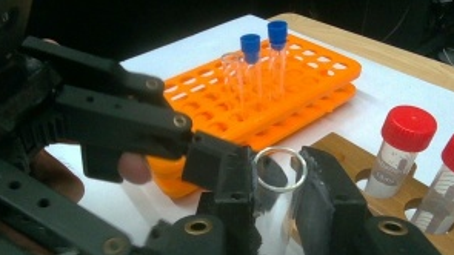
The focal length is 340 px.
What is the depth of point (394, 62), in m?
0.48
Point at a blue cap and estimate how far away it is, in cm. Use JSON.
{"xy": [251, 39], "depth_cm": 26.3}
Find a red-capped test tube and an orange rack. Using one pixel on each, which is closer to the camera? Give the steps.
Red-capped test tube: at (410, 126), depth: about 14.0 cm
Orange rack: at (256, 123), depth: about 29.1 cm
Depths: 14.0 < 29.1
Answer: red-capped test tube
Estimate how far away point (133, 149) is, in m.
0.14
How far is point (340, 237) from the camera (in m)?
0.08
